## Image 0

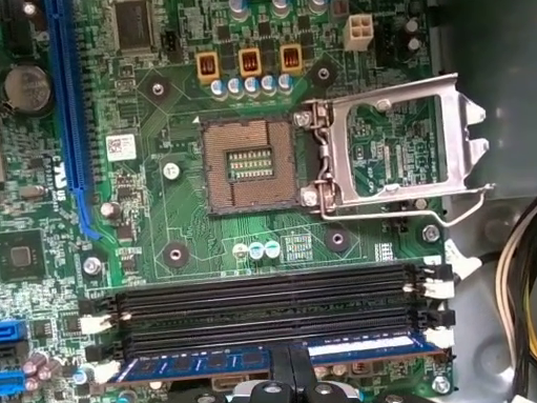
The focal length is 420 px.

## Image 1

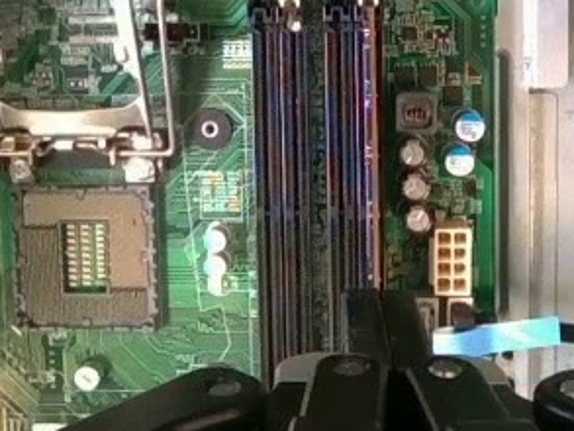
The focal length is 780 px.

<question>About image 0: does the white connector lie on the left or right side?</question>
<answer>Right</answer>
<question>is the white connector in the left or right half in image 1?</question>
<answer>Right</answer>
